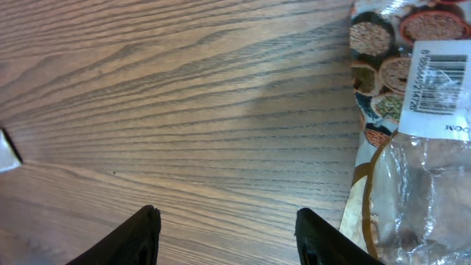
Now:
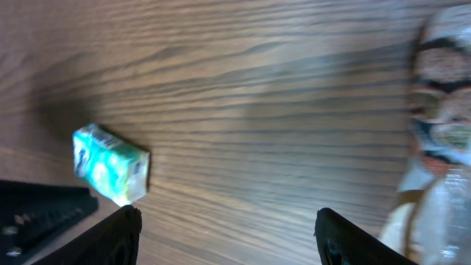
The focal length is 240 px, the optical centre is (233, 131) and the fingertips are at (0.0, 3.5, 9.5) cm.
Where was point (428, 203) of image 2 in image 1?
[378, 174]
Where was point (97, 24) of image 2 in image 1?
[58, 27]
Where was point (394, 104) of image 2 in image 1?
[339, 81]
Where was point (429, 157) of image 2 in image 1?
[373, 129]
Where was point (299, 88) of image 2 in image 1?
[250, 74]
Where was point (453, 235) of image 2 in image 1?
[401, 202]
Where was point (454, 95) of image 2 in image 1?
[382, 67]
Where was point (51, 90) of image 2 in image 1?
[25, 96]
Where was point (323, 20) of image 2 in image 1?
[264, 5]
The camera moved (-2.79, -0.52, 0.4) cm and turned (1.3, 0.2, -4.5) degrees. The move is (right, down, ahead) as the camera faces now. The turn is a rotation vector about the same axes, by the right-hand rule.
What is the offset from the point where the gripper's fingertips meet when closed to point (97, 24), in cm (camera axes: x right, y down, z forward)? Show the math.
Same point in image 1: (58, 27)
Lens distortion: small
Corrected for the turn = (58, 27) rotated by (-1.3, -0.2, 4.5) degrees = (67, 20)
Disparity in x = 67 - 97 = -30 px
Pixels from centre = 67 - 233 = -166 px
Depth = (focal length * move right - pixels from centre * move ahead) / disparity = (240 * (-2.79) - (-166) * 0.4) / (-30) = (-669.6 - (-66.4)) / (-30) = -603.2 / (-30) = 20.1 cm
Right of the camera ~ -11.5 cm
Down from the camera ~ -9.1 cm
From the fingertips = (right, down, depth) - fingertips = (-11.5, -9.1, 20.1) - (0.0, 3.5, 9.5) = (-11.5, -12.6, 10.6) cm
Is that point where the fingertips would close? no
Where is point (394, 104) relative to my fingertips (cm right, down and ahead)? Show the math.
Same point in image 1: (339, 81)
Lens distortion: small
Corrected for the turn = (339, 81) rotated by (-1.3, -0.2, 4.5) degrees = (341, 95)
Disparity in x = 341 - 394 = -53 px
Pixels from centre = 341 - 233 = 108 px
Depth = (focal length * move right - pixels from centre * move ahead) / disparity = (240 * (-2.79) - 108 * 0.4) / (-53) = (-669.6 - 43.2) / (-53) = -712.8 / (-53) = 13.4 cm
Right of the camera ~ 9.1 cm
Down from the camera ~ -1.6 cm
From the fingertips = (right, down, depth) - fingertips = (9.1, -1.6, 13.4) - (0.0, 3.5, 9.5) = (9.1, -5.1, 3.9) cm
Is that point where the fingertips would close? no
